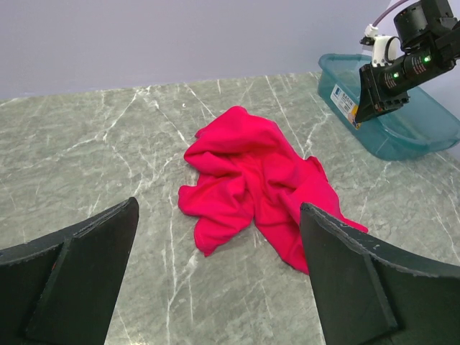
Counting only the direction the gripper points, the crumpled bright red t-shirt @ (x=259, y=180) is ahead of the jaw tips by 0.208 m.
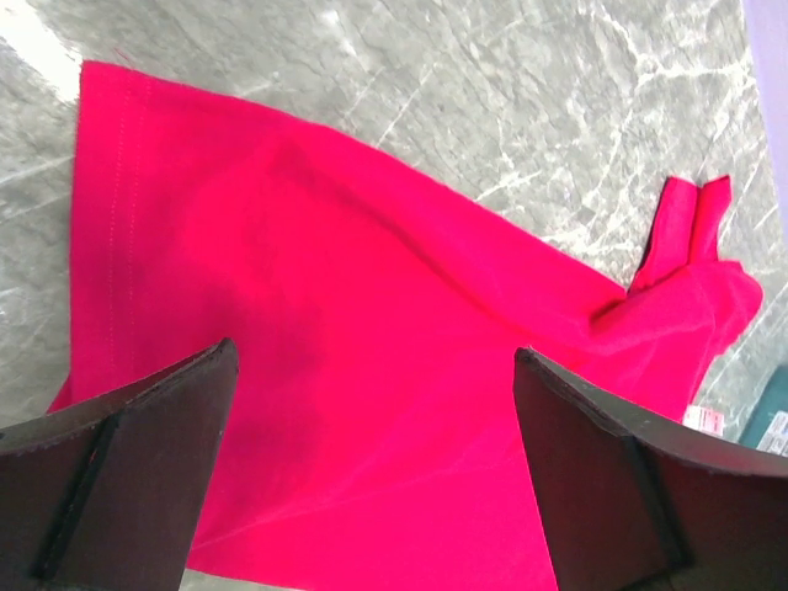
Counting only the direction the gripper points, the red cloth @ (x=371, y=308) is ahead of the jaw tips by 0.083 m.
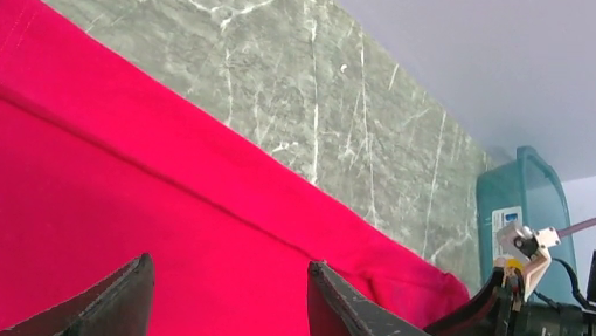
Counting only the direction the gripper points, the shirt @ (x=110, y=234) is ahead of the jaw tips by 0.111 m.
